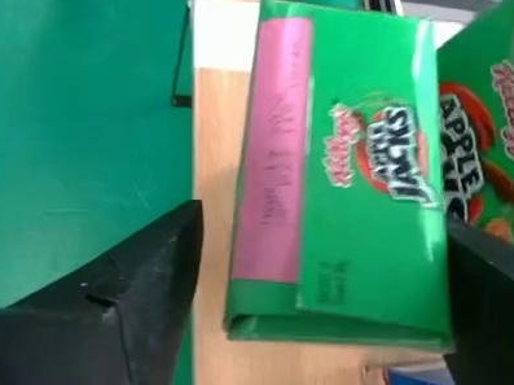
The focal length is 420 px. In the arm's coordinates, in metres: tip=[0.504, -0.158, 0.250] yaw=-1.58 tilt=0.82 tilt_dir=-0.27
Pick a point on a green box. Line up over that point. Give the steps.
Green box: pixel (333, 237)
Spot straight below the gripper: (313, 223)
Error right in the picture ≈ -0.008 m (as if seen from straight overhead; perspective puts the point's pixel right of the landing spot)
Error up in the picture ≈ -0.010 m
Picture right, in the arm's axes = (cos(yaw), sin(yaw)) = (cos(-1.58), sin(-1.58)) = (-0.009, -1.000)
Picture up, in the arm's axes = (-sin(yaw), cos(yaw)) = (1.000, -0.009)
Move = error right × picture right + error up × picture up = -0.008 × (-0.009, -1.000) + (-0.010) × (1.000, -0.009) = (-0.010, 0.008) m
Target = tip + move = (0.504, -0.158) + (-0.010, 0.008) = (0.494, -0.150) m
Length of the move = √((-0.010)² + 0.008²) = 0.013 m
Already lined up (within 0.02 m)? 0.013 < 0.02, so yes
